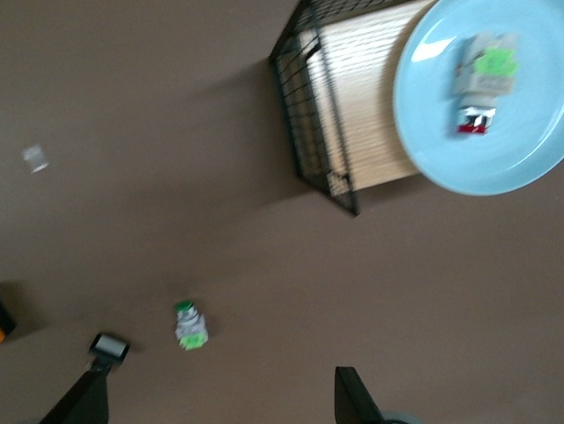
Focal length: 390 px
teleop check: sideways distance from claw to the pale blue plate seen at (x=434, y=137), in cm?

It's 18.7 centimetres to the right.

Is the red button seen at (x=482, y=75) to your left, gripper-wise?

No.

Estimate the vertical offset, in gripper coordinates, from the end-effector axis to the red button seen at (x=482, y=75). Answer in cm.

The gripper's vertical error to the red button seen at (x=482, y=75), expressed in its own frame, is 18.7 centimetres up.

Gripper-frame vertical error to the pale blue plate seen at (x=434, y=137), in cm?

The pale blue plate seen at (x=434, y=137) is 13.4 centimetres up.

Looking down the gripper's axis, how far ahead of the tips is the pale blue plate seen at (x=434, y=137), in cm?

21.3 centimetres or so.

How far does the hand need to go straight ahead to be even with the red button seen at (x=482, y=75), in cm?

Something like 19.8 centimetres.

